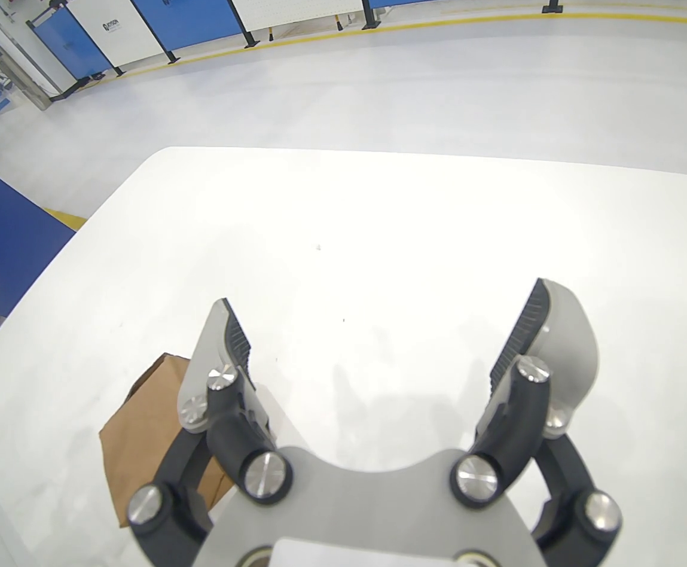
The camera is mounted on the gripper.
Q: Which one is deeper in the image, the point at column 656, row 389 or the point at column 316, row 15?
A: The point at column 316, row 15.
Q: From the point at column 316, row 15, how far is the point at column 434, row 72? Roughly is fine.
A: 1.9 m.
Q: How much distance separates the camera from the point at column 451, row 162? Roughly is fine.
A: 0.4 m.
Q: Which one is more in the foreground, the point at column 183, row 64 or the point at column 434, row 72?
A: The point at column 434, row 72.
Q: Could you figure out which of the point at column 416, row 423 and the point at column 591, row 15 is farther away?
A: The point at column 591, row 15.
Q: Distance, the point at column 183, row 64 to the point at column 416, row 423? Roughly is fine.
A: 5.1 m.
